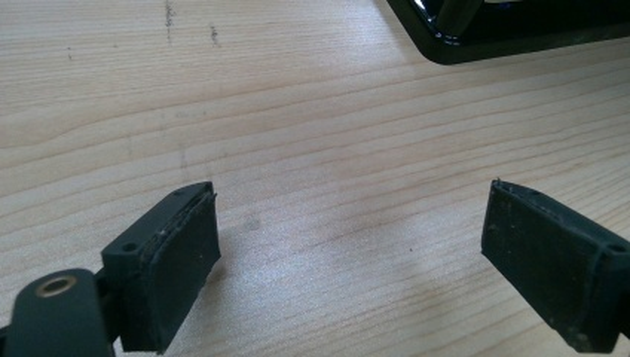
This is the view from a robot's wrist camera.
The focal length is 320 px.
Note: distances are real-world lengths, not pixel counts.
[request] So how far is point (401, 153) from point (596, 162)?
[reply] 95 mm
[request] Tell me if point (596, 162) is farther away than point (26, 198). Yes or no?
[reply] yes
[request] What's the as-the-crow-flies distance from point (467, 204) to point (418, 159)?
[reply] 27 mm
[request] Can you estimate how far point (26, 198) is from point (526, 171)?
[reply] 199 mm
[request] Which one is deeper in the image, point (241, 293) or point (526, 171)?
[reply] point (526, 171)
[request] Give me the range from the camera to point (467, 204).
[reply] 132 mm
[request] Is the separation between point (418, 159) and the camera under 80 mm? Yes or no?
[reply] no
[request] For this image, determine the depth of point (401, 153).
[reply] 140 mm
